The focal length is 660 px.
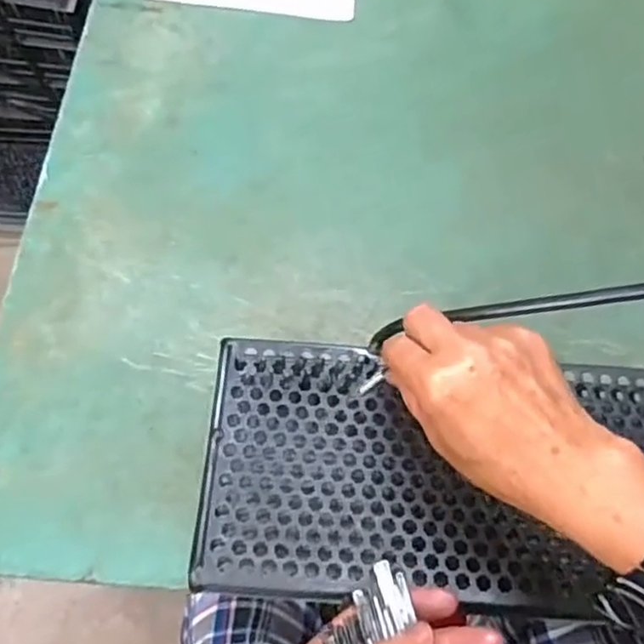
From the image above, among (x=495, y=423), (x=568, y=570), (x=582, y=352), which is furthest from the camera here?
(x=582, y=352)

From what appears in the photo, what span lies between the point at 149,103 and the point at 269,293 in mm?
211

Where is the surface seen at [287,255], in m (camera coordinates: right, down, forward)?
(-0.027, -0.051, 0.508)

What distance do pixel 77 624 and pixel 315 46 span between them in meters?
0.855

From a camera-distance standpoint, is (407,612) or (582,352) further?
(582,352)

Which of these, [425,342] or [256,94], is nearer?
[425,342]

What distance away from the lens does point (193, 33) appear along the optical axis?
1.961 ft

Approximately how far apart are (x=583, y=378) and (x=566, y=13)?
399 millimetres

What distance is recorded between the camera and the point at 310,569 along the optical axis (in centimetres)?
36.4

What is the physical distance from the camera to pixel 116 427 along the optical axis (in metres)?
0.456

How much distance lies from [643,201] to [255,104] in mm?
341

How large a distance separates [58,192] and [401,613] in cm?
40.4

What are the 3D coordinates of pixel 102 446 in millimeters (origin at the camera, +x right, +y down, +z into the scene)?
(-148, 84, 451)

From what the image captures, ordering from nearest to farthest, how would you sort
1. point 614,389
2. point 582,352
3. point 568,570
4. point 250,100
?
point 568,570 → point 614,389 → point 582,352 → point 250,100

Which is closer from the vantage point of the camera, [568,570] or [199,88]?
[568,570]

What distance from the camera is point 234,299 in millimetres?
498

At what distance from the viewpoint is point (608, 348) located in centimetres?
50.4

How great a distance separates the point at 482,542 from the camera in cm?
37.9

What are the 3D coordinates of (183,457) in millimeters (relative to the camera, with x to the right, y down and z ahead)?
(-94, 92, 454)

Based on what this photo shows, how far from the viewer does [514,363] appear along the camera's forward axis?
318mm

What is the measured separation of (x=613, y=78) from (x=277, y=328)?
1.293ft

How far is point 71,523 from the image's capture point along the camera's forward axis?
42.9 centimetres

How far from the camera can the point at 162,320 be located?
490mm
